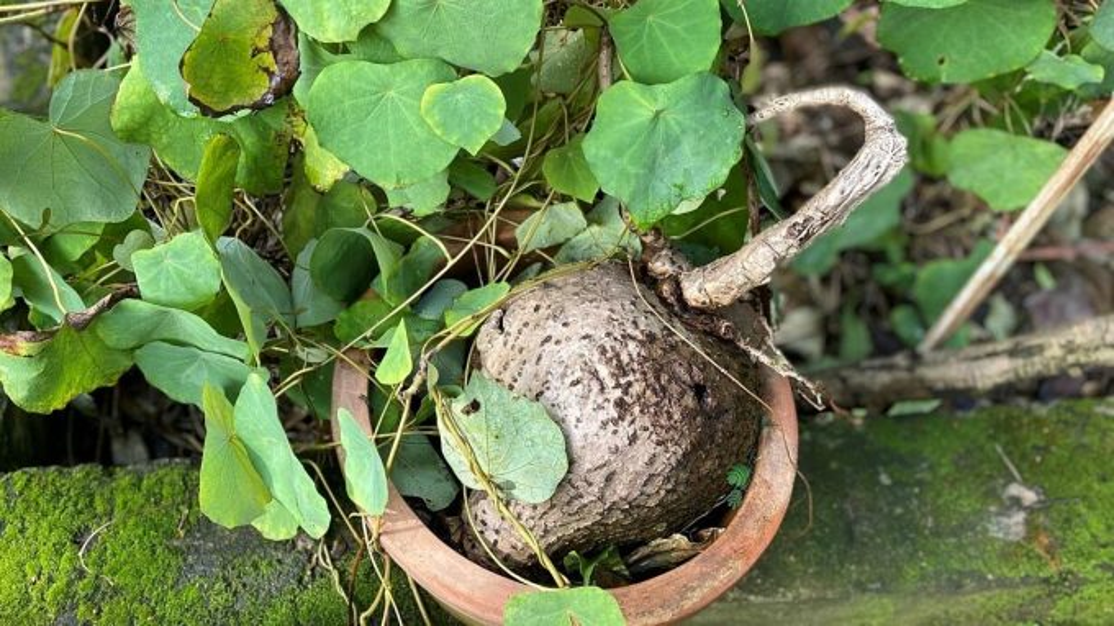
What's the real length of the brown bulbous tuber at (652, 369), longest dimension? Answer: Estimated 24.1 cm.
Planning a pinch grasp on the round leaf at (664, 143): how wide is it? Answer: My estimate is 6.1 cm.
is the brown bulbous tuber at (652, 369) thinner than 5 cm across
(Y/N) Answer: N
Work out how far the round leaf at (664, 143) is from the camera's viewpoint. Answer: It's roughly 68.5 cm from the lens.
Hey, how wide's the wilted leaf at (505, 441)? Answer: Around 5.3 cm, I'd say.
